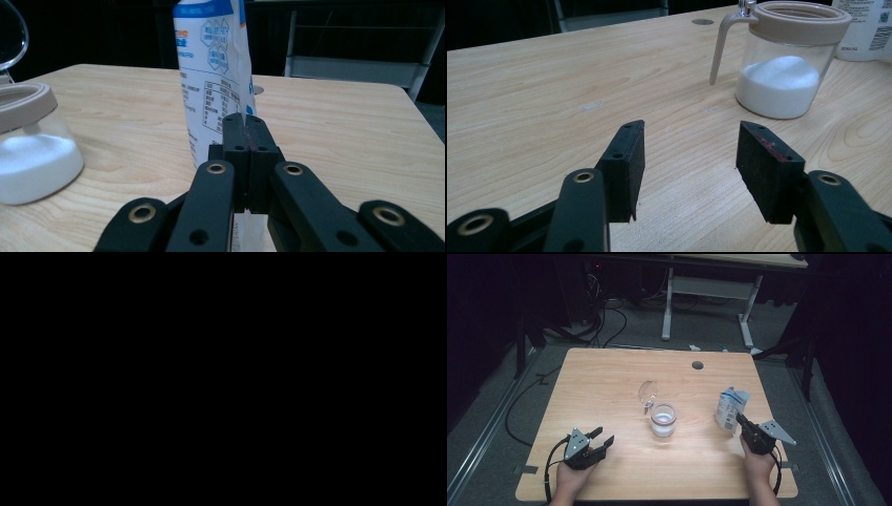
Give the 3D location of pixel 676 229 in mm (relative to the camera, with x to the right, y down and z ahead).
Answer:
(4, 64, 141)

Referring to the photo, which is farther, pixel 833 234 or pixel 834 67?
pixel 834 67

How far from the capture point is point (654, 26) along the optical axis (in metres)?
0.471

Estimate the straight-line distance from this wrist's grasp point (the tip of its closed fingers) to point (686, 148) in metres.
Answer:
0.084

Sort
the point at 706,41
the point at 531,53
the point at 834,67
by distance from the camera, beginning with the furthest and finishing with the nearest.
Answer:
the point at 706,41, the point at 531,53, the point at 834,67

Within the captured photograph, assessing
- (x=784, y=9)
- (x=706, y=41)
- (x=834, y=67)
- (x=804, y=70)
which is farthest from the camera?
(x=706, y=41)

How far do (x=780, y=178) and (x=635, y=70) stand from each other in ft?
0.884

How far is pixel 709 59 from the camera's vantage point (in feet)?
1.124

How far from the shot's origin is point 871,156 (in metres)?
0.190

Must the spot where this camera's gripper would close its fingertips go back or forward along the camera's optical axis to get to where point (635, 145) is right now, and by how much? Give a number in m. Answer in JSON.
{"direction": "back", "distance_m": 0.031}

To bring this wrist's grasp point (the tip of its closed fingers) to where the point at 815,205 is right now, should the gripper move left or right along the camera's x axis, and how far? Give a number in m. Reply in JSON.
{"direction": "right", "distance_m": 0.029}

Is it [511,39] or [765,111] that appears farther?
[511,39]

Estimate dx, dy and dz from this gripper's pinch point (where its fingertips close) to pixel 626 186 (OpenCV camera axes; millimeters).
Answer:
(-24, 12, -40)

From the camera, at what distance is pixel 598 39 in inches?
16.03

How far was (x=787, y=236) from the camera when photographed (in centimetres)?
13.8

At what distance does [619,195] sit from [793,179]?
2.21 inches

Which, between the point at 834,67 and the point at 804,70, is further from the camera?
the point at 834,67

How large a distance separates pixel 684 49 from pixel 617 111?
0.190 metres

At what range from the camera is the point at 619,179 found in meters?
0.073

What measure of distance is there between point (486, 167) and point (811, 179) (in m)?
0.218

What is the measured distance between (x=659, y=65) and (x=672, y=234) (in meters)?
0.240

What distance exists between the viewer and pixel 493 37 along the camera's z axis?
49.93 inches

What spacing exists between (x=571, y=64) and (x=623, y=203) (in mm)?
301

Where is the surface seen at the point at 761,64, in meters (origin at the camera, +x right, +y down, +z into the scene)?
(0.084, -0.057, 0.209)

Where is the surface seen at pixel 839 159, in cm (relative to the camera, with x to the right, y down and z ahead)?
(14.1, 2.7, 18.8)

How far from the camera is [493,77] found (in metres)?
0.294

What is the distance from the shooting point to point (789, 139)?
0.676ft
